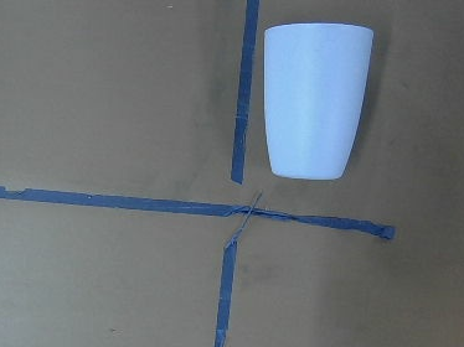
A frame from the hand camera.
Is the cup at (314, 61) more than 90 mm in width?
no
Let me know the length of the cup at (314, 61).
about 107 mm
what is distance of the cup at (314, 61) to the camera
about 398 mm
